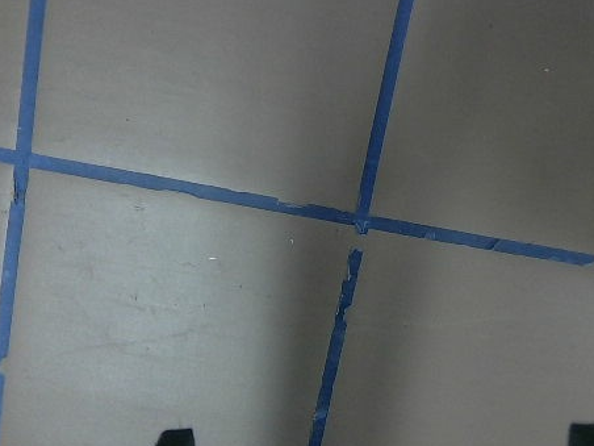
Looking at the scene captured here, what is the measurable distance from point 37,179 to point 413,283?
27.9 cm

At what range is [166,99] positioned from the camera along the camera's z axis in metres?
0.42

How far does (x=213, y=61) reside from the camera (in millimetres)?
417

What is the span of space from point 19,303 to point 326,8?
30.3 centimetres

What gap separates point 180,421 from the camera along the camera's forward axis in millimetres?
484

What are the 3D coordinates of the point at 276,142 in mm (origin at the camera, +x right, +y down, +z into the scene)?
(-14, -56, 432)

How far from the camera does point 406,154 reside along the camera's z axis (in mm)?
437

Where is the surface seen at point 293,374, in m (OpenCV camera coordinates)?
(-0.002, 0.117, 0.477)

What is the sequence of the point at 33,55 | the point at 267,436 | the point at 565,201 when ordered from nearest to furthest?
the point at 33,55 → the point at 565,201 → the point at 267,436

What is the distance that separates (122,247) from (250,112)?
0.439ft

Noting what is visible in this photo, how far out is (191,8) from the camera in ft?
1.34

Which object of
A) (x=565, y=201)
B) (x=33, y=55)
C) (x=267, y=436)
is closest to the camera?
(x=33, y=55)

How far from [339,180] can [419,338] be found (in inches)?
5.53

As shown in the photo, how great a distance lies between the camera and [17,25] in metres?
0.41

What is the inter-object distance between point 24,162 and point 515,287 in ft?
1.21

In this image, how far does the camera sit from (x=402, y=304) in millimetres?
466

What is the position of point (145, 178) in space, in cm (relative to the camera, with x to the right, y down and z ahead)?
(-10.6, -3.1, 43.7)

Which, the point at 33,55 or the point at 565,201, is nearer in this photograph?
the point at 33,55

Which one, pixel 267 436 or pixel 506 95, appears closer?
pixel 506 95

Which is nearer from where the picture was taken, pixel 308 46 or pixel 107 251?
pixel 308 46

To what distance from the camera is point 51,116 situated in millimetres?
425

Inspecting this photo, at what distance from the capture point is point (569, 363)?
0.48m

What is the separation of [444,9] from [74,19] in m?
0.24
